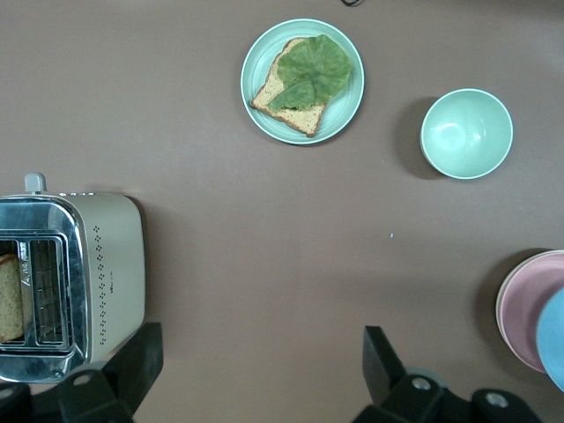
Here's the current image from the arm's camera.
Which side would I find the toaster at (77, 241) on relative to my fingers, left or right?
Left

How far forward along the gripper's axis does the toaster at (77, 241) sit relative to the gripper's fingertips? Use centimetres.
26.9 centimetres

